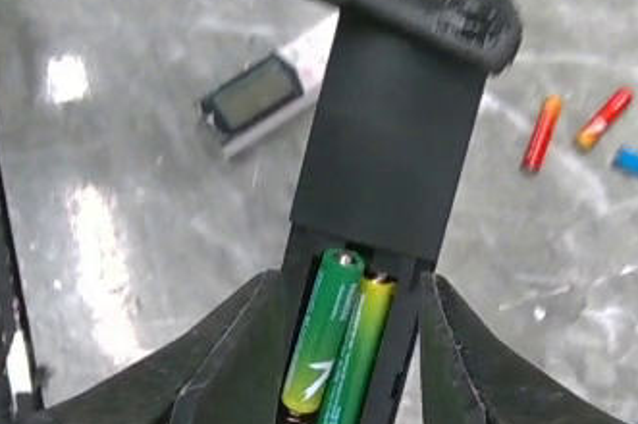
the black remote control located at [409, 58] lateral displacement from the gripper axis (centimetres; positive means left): -1.3
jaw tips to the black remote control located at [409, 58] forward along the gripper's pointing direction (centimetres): 5.9
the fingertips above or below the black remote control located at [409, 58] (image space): below
